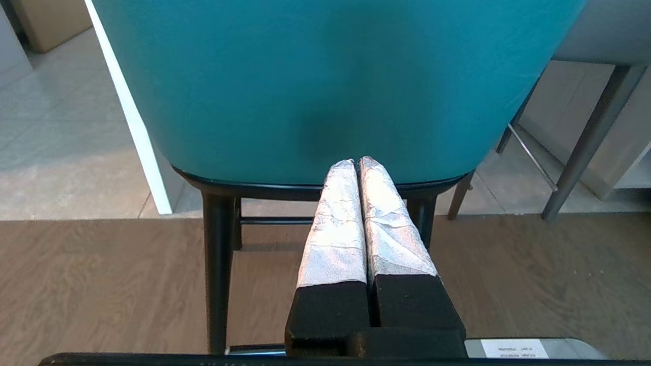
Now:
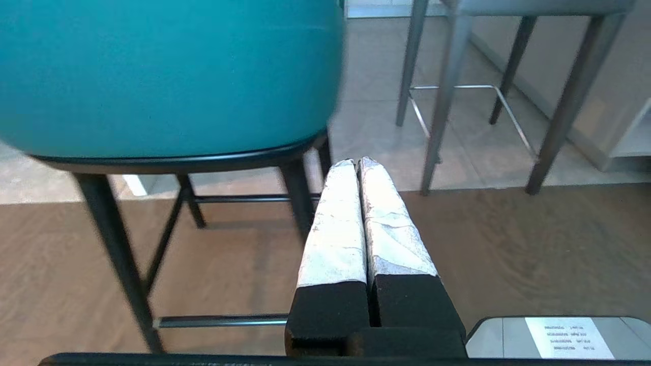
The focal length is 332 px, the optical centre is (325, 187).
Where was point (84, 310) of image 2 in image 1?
[122, 340]
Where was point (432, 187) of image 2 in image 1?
[459, 212]
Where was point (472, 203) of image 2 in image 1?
[497, 228]
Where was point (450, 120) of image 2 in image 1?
hidden
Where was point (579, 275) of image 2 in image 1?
[604, 297]
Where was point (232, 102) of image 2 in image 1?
[453, 138]
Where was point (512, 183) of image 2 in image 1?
[529, 210]
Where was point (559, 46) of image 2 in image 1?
[560, 86]
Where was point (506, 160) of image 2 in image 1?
[519, 188]
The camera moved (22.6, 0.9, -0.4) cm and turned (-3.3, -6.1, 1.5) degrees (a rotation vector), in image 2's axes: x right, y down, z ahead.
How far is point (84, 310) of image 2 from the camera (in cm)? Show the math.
Match in image 1: (122, 340)
Lens distortion: small
With the camera's turn undone = (122, 340) rotated by (3.3, 6.1, -1.5) degrees = (175, 314)
Disparity in x = 175 − 84 = 91 px
Pixels from centre = 175 − 325 = -150 px
Depth = (focal length × move right − pixels from centre × move ahead) / disparity = (332 × 22.6 − (-150) × (-0.4)) / 91 = (7503.2 − 60) / 91 = 7443.2 / 91 = 81.8 cm
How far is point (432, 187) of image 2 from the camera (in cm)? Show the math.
Match in image 1: (459, 212)
Lens distortion: small
With the camera's turn undone = (459, 212) rotated by (3.3, 6.1, -1.5) degrees = (502, 189)
Disparity in x = 502 − 432 = 70 px
Pixels from centre = 502 − 325 = 177 px
Depth = (focal length × move right − pixels from centre × move ahead) / disparity = (332 × 22.6 − 177 × (-0.4)) / 70 = (7503.2 − (-70.8)) / 70 = 7574 / 70 = 108.2 cm
